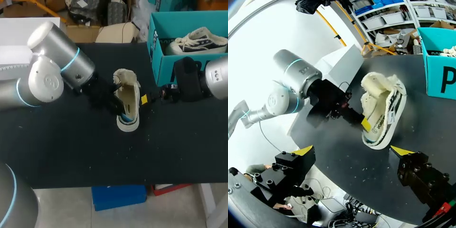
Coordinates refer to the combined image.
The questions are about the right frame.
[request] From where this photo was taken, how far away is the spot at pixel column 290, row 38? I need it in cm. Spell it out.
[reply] one hundred thirteen centimetres
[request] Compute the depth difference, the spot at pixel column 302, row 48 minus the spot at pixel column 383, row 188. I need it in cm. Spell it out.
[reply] one hundred fifteen centimetres
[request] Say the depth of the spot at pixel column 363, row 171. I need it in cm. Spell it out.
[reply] twenty-six centimetres
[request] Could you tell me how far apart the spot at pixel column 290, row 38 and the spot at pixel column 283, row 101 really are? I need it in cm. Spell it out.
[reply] one hundred sixty-five centimetres
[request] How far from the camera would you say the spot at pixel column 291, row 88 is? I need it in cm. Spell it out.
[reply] twenty-five centimetres
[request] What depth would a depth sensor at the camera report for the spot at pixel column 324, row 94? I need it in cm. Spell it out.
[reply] twenty-three centimetres
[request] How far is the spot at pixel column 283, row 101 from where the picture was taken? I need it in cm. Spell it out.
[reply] twenty-six centimetres
